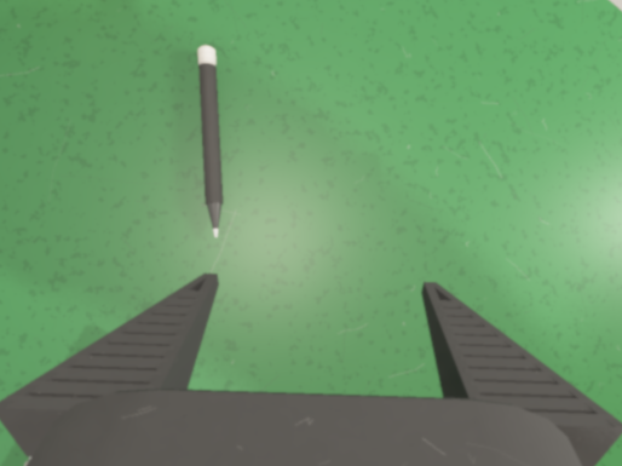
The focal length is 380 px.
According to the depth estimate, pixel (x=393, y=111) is 7.3 in from the camera.
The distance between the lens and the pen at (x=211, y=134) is 6.7 in.
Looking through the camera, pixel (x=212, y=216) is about 6.7 in away.
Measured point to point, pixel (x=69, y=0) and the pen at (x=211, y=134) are 3.6 in apart.
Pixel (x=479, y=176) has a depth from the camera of 7.3 in.
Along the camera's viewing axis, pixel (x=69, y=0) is 7.0 in out.
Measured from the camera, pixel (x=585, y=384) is 7.2 in away.
